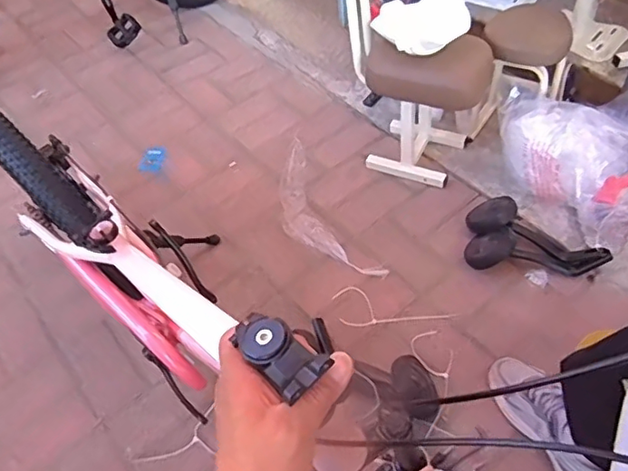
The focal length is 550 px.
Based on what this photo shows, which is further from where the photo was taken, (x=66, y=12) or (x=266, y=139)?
(x=66, y=12)

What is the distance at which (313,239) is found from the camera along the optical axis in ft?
3.921

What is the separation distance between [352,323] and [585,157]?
565 mm

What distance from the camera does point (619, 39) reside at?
4.487 ft

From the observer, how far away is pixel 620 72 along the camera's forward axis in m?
1.267

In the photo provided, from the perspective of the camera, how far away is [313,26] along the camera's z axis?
1.786 metres

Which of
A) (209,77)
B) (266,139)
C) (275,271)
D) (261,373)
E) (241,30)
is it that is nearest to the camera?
(261,373)

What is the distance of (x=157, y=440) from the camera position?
0.966 metres

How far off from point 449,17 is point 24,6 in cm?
155.2

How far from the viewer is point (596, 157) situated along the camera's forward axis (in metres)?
1.065

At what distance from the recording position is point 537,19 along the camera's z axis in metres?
1.182

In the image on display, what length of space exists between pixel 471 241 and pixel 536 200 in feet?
0.670

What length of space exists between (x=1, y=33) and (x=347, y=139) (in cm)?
122.3

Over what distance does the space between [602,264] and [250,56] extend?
114.9cm

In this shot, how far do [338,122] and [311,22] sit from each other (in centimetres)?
54.8

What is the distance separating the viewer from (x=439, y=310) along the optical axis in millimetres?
1069

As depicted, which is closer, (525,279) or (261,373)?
(261,373)

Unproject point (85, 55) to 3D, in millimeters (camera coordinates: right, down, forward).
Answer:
(-699, -551, 1714)

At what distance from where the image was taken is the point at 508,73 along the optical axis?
1.341 m

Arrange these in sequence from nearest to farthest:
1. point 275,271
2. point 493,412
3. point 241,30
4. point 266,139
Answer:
point 493,412, point 275,271, point 266,139, point 241,30

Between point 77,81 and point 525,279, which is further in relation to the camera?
point 77,81

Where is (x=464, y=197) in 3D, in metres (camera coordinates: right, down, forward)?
(0.345, -0.086, 1.255)

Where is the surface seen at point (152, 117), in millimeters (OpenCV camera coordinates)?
(-433, -318, 1498)
